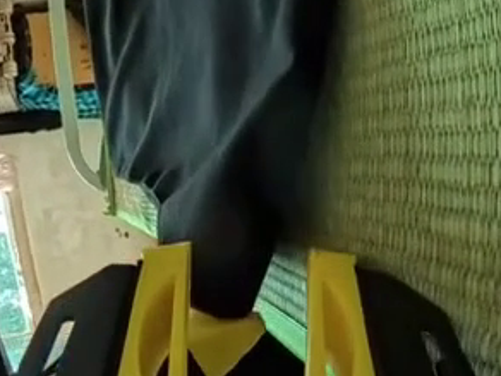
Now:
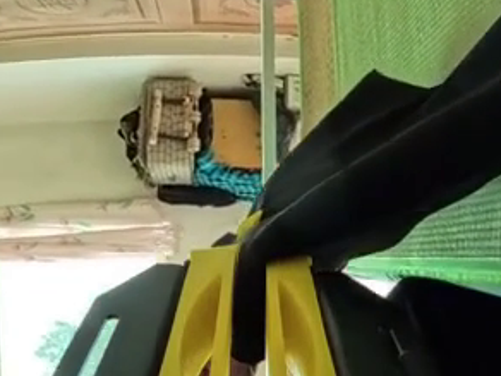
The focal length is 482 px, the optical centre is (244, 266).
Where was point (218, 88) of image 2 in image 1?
[32, 1]
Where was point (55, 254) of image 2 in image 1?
out of view
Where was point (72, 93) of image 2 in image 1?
out of view
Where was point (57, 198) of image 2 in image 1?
out of view
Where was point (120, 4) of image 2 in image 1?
out of view
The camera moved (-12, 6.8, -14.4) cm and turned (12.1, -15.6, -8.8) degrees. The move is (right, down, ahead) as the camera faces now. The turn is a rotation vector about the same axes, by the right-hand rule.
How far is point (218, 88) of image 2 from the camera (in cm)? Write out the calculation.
Match in image 1: (32, 1)
Lens distortion: too large to triangulate
Estimated depth ≈ 286.7 cm
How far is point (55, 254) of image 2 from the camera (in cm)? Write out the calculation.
Match in image 1: out of view, so can't triangulate
Estimated depth ≈ 347.5 cm
